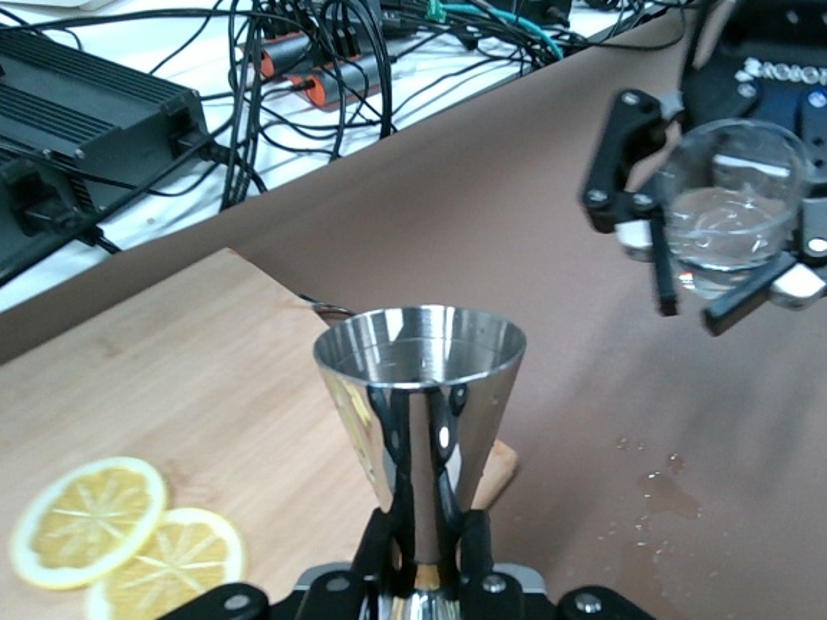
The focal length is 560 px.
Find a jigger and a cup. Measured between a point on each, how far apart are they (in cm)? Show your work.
Jigger: pixel (381, 360), depth ≈ 14.2 cm
Cup: pixel (732, 181), depth ≈ 20.4 cm
Difference across the image ≈ 13.6 cm
Depth difference = 20.4 - 14.2 = 6.2 cm
Total distance = √(difference across the image² + depth difference²) = √(13.6² + 6.2²) = 14.9 cm
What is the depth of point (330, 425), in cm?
29.0
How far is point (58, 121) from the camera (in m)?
0.387
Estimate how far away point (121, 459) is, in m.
0.260
